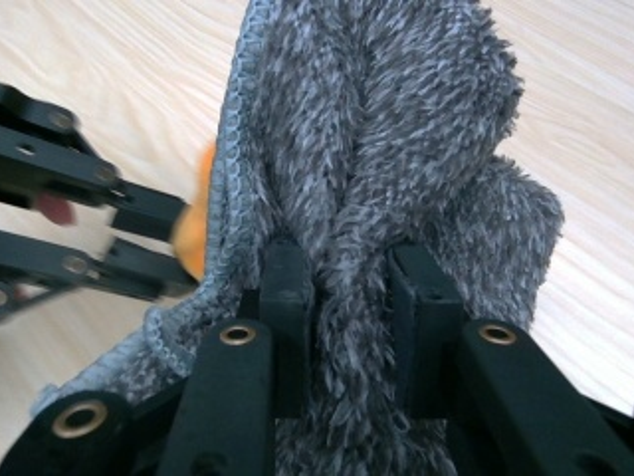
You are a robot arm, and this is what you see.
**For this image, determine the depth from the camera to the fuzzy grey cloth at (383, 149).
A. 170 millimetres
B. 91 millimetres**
B. 91 millimetres

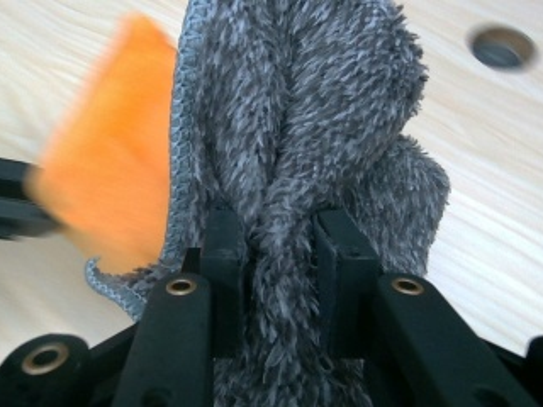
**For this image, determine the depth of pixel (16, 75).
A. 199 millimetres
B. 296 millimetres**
B. 296 millimetres

